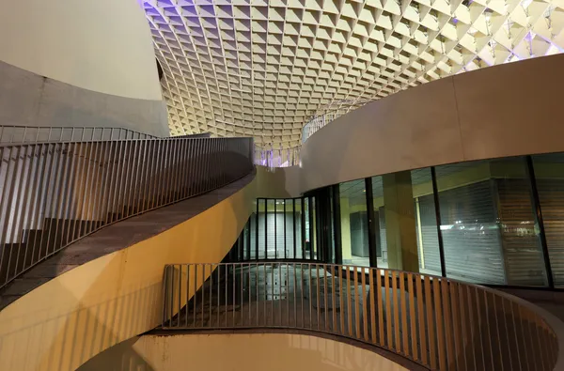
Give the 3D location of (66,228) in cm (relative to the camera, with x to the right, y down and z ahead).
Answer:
(-361, 72, 470)

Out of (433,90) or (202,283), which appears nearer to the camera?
(202,283)

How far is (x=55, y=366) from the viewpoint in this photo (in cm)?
342

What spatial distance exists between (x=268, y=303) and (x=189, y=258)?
7.55ft

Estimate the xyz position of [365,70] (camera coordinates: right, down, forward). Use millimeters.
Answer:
(6728, -9275, 22703)

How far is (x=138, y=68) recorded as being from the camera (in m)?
11.3

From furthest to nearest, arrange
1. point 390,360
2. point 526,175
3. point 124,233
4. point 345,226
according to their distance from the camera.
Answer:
1. point 345,226
2. point 526,175
3. point 124,233
4. point 390,360

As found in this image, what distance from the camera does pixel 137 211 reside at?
6.06 meters

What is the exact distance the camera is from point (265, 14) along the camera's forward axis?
18266 millimetres

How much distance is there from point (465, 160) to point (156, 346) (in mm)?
7307

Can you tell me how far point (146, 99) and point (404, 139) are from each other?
9.65m

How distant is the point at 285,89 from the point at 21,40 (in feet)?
69.3

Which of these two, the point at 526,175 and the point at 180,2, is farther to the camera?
the point at 180,2

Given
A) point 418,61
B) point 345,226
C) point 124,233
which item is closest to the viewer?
point 124,233

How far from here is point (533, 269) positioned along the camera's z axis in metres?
6.21

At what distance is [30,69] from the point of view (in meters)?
7.26

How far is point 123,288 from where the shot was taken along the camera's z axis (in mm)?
4199

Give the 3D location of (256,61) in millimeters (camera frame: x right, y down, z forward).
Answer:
(-2070, -9938, 22484)

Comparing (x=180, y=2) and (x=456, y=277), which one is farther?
(x=180, y=2)

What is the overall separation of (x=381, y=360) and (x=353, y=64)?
2186cm

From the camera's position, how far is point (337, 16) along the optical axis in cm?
1767

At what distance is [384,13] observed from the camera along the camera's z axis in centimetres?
1778

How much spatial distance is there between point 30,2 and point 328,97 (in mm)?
22505
